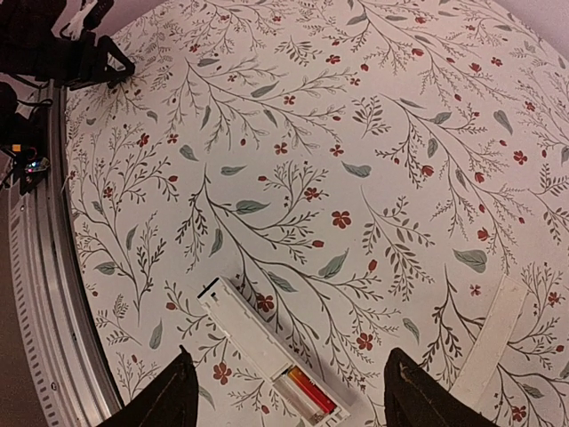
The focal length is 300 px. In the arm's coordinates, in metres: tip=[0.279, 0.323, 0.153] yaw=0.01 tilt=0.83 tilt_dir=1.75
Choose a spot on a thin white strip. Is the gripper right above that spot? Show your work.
Thin white strip: pixel (486, 351)
Spot straight below the gripper: (323, 341)
Gap right in the image ~ 0.137 m
Gap up in the image ~ -0.026 m
Image right, in the arm's axes = (cos(yaw), sin(yaw)) = (cos(0.01), sin(0.01)) = (1.000, 0.010)
Image up, in the arm's axes = (-sin(yaw), cos(yaw)) = (-0.010, 1.000)
Move = gap right * image right + gap up * image up = 0.137 * (1.000, 0.010) + (-0.026) * (-0.010, 1.000) = (0.137, -0.025) m
Goal = tip + move = (0.279, 0.323) + (0.137, -0.025) = (0.416, 0.298) m
Length of the move = sqrt(0.137**2 + (-0.025)**2) = 0.139 m
Lined up (within 0.02 m)? 0.139 >= 0.02, so no
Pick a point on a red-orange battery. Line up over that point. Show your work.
Red-orange battery: pixel (295, 374)
Spot straight below the gripper: (323, 341)
Gap right in the image ~ -0.019 m
Gap up in the image ~ -0.023 m
Image right, in the arm's axes = (cos(yaw), sin(yaw)) = (cos(0.01), sin(0.01)) = (1.000, 0.010)
Image up, in the arm's axes = (-sin(yaw), cos(yaw)) = (-0.010, 1.000)
Move = gap right * image right + gap up * image up = -0.019 * (1.000, 0.010) + (-0.023) * (-0.010, 1.000) = (-0.019, -0.023) m
Goal = tip + move = (0.279, 0.323) + (-0.019, -0.023) = (0.260, 0.300) m
Length of the move = sqrt((-0.019)**2 + (-0.023)**2) = 0.030 m
Lined up before moving (within 0.02 m)? 0.030 >= 0.02, so no
